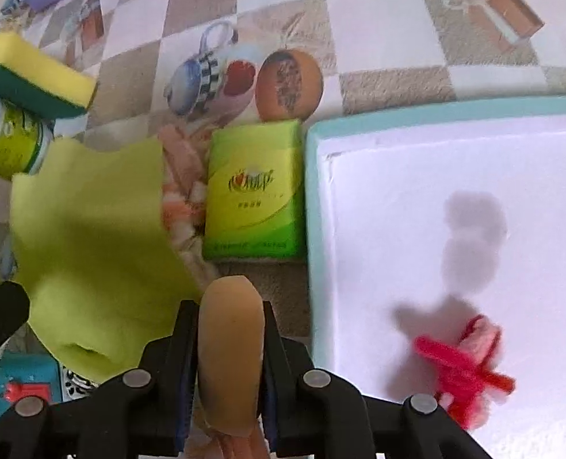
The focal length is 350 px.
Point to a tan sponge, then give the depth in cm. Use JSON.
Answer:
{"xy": [230, 348], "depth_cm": 8.1}

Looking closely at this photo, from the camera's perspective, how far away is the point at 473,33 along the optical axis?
16.0cm

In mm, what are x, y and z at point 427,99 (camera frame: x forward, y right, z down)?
(163, 77, -65)

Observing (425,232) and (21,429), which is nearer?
(21,429)

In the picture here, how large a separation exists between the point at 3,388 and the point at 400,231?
228 millimetres

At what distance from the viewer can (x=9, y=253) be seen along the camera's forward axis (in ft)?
0.75

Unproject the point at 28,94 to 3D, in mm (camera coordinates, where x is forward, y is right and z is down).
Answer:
(187, -175, -97)

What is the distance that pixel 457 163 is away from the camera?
5.93 inches

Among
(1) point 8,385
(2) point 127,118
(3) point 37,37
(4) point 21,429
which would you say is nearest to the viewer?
(4) point 21,429

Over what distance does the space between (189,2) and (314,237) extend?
0.21 meters

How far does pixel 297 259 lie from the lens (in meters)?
0.15

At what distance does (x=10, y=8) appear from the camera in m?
0.31

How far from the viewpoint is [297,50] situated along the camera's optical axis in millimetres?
188

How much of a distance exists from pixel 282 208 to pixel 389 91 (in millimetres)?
87

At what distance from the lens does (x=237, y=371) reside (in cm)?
8.0

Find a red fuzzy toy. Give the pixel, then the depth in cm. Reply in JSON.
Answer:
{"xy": [465, 362], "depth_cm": 11.2}

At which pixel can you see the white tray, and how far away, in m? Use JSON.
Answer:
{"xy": [414, 181], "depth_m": 0.155}

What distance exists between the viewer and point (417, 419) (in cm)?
6.5

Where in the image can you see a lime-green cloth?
[91, 249]

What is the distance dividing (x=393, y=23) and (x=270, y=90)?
8.6 cm

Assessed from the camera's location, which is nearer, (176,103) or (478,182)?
(478,182)
